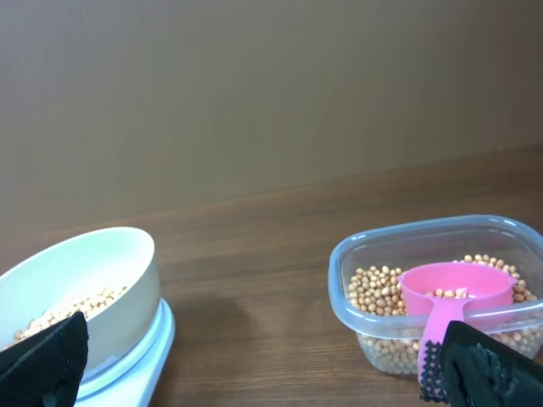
What forward advance puts the fingertips level with the bowl @ (63, 296)? [centimetres]
23.5 centimeters from the fingertips.
How far left or right of the fingertips is the bowl @ (63, 296)? [centimetres]
21.4 centimeters left or so.
